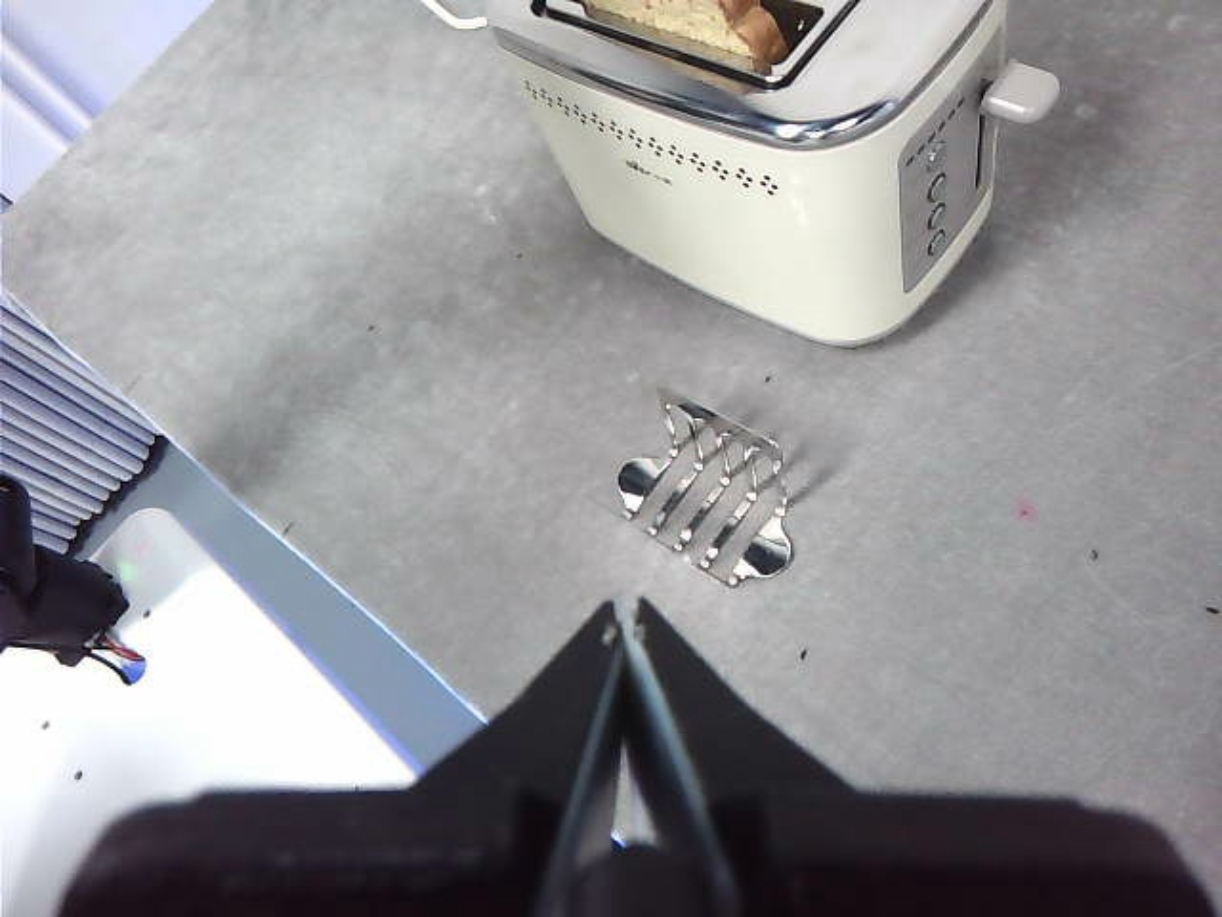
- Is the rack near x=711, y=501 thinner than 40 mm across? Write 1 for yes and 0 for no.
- 0
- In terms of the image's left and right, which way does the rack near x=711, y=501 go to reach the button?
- right
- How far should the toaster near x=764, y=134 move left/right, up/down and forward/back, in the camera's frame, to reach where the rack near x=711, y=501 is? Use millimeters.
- 10 mm left, 161 mm down and 127 mm forward
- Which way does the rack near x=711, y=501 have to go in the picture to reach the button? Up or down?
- up
